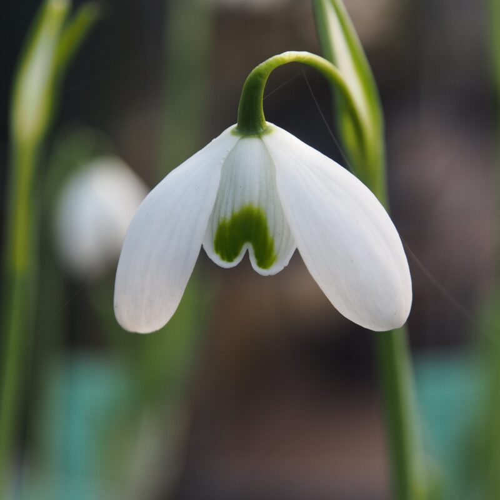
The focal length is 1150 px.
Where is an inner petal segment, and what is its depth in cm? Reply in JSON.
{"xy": [249, 212], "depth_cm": 8.6}
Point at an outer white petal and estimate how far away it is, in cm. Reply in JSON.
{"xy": [343, 234], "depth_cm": 8.1}
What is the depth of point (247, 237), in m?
0.087
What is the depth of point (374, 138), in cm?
9.6
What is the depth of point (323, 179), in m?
0.083
